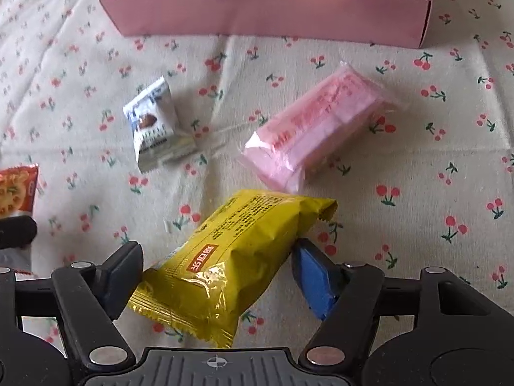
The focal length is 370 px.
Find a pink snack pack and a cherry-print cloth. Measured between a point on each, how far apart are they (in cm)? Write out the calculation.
Pink snack pack: at (309, 130), depth ≈ 19.1 cm
Cherry-print cloth: at (488, 179), depth ≈ 17.2 cm
Gap in the image plane ≈ 11.1 cm
Depth gap = 19.1 - 17.2 = 1.9 cm
Distance = √(gap in the image plane² + depth gap²) = √(11.1² + 1.9²) = 11.3 cm
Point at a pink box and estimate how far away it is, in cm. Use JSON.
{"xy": [391, 20], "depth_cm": 21.6}
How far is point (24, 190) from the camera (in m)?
0.218
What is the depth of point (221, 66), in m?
0.264
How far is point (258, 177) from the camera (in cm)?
21.1
